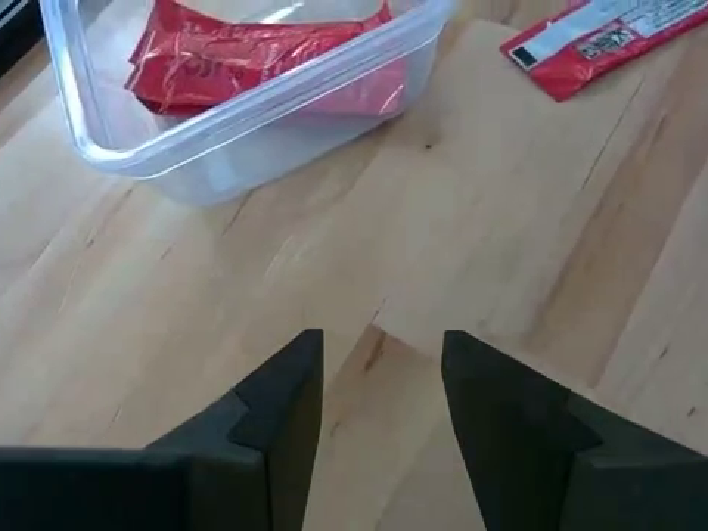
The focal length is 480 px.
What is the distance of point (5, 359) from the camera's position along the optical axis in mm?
228

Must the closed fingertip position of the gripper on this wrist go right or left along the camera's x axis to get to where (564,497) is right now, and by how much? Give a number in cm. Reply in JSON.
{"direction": "right", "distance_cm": 2.0}

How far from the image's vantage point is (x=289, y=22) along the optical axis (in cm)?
29.4

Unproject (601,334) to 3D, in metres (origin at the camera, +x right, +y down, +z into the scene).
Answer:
(0.096, 0.027, 0.188)

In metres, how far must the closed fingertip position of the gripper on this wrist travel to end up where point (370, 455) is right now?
0.091

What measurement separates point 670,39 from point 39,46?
0.395 meters

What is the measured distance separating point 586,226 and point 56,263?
0.858ft

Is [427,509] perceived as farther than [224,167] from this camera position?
No

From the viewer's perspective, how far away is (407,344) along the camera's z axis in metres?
0.199

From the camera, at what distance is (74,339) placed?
0.226 m

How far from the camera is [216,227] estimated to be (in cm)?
24.0

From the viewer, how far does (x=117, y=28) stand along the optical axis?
1.059 ft

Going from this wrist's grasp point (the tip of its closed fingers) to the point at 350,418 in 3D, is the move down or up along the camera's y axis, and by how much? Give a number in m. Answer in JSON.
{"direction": "down", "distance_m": 0.041}

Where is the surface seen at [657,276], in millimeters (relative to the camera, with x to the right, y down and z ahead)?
(122, 4, 194)

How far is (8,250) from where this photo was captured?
0.257m

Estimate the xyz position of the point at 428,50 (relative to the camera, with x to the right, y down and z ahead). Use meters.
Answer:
(0.032, -0.094, 0.210)

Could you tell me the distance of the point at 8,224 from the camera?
0.265 metres

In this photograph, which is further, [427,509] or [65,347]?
[65,347]

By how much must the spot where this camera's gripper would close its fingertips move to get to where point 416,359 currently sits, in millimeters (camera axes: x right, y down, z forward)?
(19, 18, 86)

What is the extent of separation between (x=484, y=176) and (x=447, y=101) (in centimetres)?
5.0

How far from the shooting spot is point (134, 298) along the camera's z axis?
231 mm

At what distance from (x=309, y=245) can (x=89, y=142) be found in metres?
0.101

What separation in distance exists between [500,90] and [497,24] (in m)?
0.048

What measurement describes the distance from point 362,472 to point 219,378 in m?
0.073
